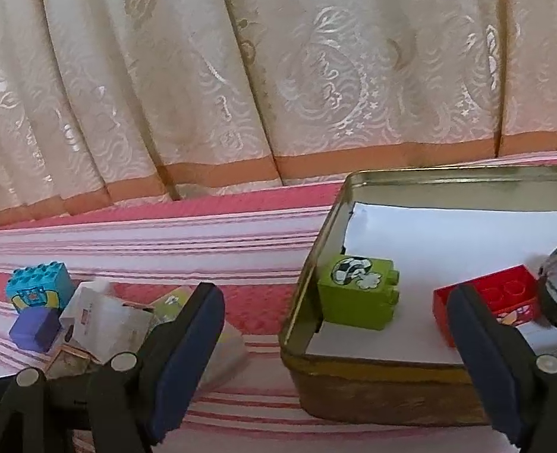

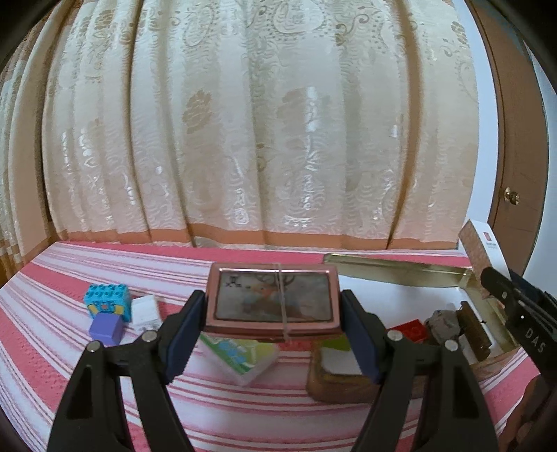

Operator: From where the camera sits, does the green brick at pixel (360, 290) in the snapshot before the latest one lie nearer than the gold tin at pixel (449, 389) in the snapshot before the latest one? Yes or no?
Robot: no
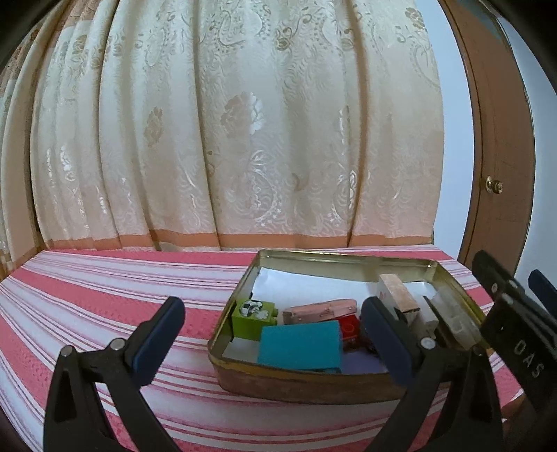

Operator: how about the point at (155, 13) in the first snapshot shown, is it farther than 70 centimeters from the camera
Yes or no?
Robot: no
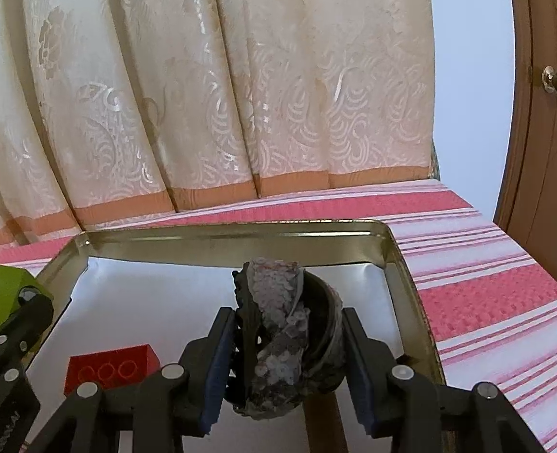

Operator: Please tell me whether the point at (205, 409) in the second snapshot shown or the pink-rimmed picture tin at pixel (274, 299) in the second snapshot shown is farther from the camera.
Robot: the point at (205, 409) in the second snapshot shown
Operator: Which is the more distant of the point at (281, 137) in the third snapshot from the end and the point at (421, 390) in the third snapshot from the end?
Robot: the point at (281, 137) in the third snapshot from the end
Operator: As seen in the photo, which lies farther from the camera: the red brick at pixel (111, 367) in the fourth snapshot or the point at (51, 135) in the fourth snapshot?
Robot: the point at (51, 135) in the fourth snapshot
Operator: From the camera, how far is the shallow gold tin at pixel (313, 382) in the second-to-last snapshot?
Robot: 12.2 centimeters
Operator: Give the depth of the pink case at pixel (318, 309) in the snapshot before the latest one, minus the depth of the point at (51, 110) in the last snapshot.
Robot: -8.2 centimeters
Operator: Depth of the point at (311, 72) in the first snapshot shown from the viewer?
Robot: 36.7 centimeters
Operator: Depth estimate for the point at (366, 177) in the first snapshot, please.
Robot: 30.1 centimeters
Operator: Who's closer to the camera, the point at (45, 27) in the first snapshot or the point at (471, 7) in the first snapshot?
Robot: the point at (471, 7) in the first snapshot
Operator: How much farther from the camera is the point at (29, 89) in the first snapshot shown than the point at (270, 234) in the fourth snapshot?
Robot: 15.4 centimeters
